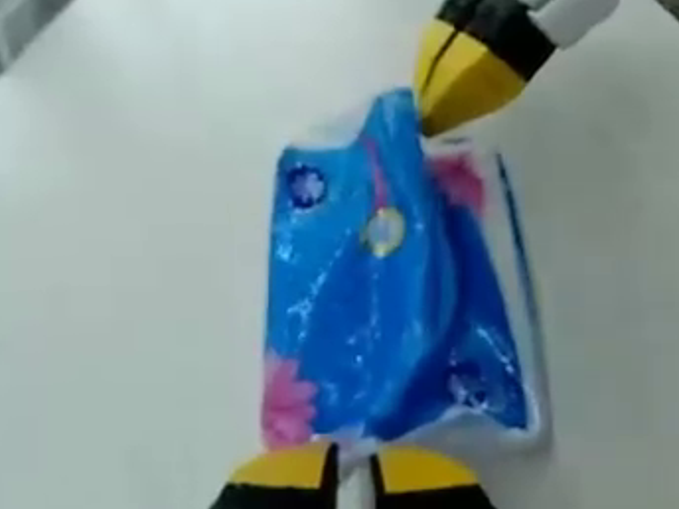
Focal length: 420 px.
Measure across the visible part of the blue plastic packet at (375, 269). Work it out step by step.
Real size ≈ 8.6 cm
Opposite edges: (269, 280), (491, 259)
Apparent size = √((491 − 269)² + (280 − 259)²) = 223 px
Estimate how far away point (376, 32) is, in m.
0.28
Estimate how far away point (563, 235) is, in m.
0.17
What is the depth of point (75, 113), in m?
0.35
